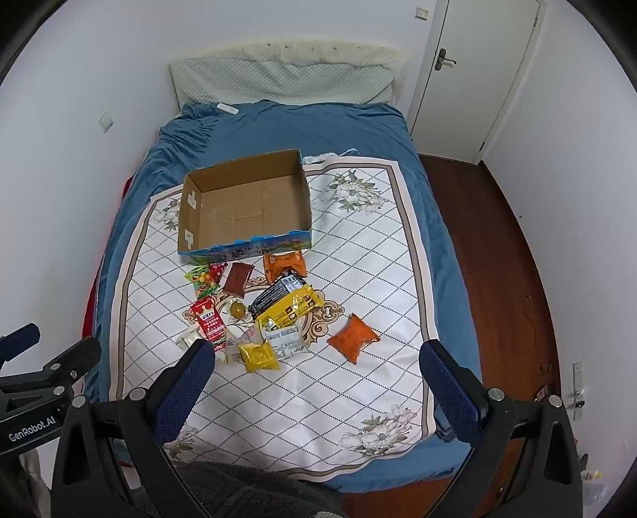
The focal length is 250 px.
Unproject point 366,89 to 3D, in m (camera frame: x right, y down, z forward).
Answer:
(0.270, -1.024, 1.141)

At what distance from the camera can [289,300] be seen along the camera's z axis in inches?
20.10

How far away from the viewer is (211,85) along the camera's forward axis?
42.76 inches

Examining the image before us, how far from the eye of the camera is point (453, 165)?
66.85 inches

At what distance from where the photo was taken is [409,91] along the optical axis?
1.17 meters

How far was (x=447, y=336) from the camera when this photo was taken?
2.202 feet

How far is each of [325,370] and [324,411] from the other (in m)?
0.09

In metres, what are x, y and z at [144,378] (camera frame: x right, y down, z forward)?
(-0.412, 0.262, 0.432)

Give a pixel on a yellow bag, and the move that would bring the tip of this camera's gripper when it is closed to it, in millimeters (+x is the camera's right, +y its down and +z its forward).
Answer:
[288,309], offset (-63, 50, 375)

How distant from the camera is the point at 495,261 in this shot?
4.405ft

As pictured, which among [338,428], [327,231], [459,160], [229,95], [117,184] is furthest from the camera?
[459,160]

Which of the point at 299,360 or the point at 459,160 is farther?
the point at 459,160

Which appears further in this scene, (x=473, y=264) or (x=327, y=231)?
(x=473, y=264)

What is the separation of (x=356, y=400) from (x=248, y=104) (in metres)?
1.53

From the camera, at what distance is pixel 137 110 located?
0.83 m

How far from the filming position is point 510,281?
1.29m

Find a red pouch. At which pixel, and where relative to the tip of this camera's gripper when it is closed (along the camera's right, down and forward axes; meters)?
(209,322), offset (-0.255, 0.091, 0.397)

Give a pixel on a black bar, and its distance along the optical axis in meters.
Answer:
(279, 291), 0.519 meters

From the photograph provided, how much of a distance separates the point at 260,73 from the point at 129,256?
1.20 m

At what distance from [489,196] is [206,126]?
2056mm
